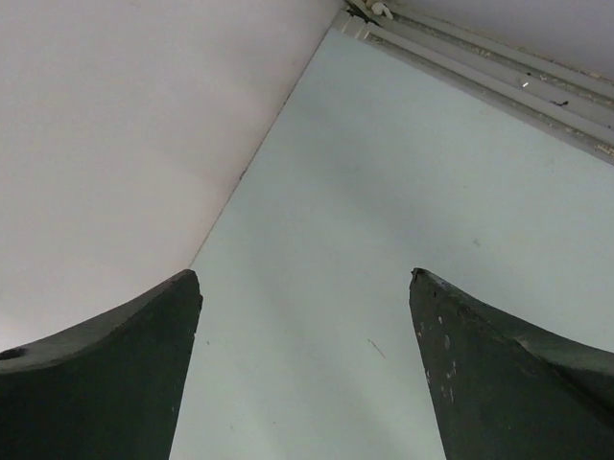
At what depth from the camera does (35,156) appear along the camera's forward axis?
1.465ft

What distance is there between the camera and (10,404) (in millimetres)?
54

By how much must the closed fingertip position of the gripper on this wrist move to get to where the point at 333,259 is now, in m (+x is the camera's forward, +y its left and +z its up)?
(0.312, -0.030, -0.015)

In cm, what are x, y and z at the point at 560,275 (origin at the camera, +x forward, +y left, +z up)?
(31.3, -19.3, -3.5)

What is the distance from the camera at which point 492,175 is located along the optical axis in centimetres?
36.1

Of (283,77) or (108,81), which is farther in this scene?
(283,77)

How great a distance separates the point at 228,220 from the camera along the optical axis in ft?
1.970

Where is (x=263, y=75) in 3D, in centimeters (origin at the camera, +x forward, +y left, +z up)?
(53.5, 5.7, 20.1)

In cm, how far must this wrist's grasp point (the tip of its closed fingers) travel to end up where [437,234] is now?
26.6

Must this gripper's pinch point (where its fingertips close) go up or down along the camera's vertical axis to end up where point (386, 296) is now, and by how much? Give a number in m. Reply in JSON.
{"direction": "down", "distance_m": 0.048}

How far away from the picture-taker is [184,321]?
130mm

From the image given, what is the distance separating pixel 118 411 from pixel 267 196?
0.476 metres

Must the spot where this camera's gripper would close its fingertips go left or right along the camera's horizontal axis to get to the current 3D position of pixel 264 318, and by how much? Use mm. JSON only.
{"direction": "left", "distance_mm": 53}

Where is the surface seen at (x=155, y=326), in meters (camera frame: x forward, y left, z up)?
(0.105, 0.039, -0.025)

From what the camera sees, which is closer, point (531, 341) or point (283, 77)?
point (531, 341)

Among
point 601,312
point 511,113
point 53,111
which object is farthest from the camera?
point 53,111

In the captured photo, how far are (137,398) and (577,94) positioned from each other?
1.234 feet

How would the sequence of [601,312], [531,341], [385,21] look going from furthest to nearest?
[385,21] > [601,312] > [531,341]

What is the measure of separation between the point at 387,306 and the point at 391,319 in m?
0.014

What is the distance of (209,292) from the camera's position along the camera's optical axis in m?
0.602

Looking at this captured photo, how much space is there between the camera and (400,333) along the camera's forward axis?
1.284ft

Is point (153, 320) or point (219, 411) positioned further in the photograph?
point (219, 411)

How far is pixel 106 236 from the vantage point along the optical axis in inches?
21.64

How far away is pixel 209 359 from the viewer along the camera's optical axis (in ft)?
1.881

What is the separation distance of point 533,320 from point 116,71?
0.468 meters

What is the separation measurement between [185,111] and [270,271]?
225mm

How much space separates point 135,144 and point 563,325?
47.6 cm
